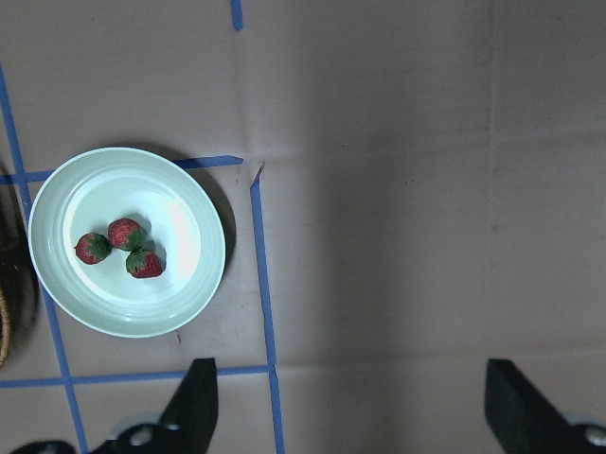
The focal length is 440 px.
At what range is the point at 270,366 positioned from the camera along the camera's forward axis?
524 mm

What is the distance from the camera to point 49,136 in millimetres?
456

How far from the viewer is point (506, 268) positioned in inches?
19.60

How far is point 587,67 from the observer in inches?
17.71

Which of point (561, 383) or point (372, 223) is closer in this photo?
point (372, 223)

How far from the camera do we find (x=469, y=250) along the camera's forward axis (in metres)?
0.492

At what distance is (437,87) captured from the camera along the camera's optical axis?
451 mm

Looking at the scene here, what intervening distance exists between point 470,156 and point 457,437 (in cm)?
35.0

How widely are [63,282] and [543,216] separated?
1.751ft

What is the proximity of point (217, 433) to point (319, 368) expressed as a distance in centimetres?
15.6

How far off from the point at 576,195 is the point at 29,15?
597mm

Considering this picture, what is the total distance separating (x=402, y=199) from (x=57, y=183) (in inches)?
14.39

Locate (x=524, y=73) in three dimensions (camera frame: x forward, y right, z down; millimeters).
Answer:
(450, 223, -157)

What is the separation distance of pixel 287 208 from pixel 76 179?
0.735ft

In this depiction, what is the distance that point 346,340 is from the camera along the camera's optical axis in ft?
1.697

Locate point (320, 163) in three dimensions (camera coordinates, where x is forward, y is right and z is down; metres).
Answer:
(0.468, 0.014, -0.067)

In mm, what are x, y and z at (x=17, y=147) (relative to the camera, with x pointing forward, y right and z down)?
(459, -305, -83)

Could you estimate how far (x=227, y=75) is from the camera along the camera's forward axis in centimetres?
44.5

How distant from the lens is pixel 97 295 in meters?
0.490

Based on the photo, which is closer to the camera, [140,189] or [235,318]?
[140,189]
